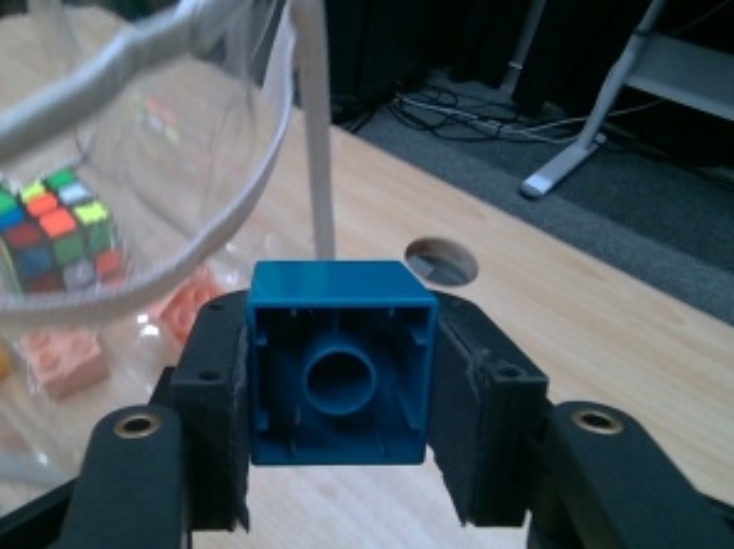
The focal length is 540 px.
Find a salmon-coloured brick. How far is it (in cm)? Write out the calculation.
Pixel: (60, 350)
Edges: (33, 371), (96, 344)
Size in pixels = √((96 - 33)² + (371 - 344)²) = 69 px
True size ≈ 3.3 cm
Depth = focal length · true size / size in pixels = 540 · 3.3 / 69 = 25.8 cm
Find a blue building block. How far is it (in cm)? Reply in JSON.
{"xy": [321, 377], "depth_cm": 9.6}
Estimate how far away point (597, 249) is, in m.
1.41
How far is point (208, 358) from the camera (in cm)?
7.7
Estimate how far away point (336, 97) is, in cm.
168.4
